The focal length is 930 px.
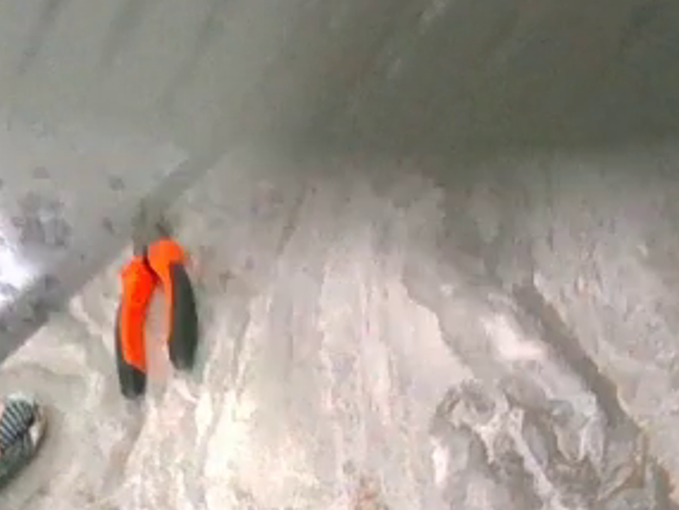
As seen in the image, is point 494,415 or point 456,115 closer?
point 494,415

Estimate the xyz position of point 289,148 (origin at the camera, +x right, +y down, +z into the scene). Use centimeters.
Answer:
(-3.3, -6.7, 61.4)

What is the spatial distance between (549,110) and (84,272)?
1.223 feet

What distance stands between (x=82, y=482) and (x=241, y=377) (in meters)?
0.120

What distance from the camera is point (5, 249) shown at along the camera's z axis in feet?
2.261

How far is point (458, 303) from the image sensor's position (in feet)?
1.475

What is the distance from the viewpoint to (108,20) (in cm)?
64.1

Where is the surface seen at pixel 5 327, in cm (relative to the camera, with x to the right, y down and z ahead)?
(-25.8, 5.7, 71.3)

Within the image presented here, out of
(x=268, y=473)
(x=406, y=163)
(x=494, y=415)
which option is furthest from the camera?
(x=406, y=163)

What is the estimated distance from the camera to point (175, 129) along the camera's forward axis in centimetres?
69.7

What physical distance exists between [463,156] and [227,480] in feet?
0.700

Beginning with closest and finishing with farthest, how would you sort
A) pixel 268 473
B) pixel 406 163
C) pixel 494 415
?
pixel 494 415 < pixel 268 473 < pixel 406 163

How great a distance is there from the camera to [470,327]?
437 mm

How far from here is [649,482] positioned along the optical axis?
341 mm

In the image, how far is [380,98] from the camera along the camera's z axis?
1.950 feet

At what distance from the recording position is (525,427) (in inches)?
15.19

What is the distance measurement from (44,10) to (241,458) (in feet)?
1.096

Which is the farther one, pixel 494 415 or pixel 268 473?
pixel 268 473

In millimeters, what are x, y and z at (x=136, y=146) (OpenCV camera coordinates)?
(-148, -78, 691)

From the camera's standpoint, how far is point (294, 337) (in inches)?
19.83

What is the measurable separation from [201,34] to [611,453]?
432mm
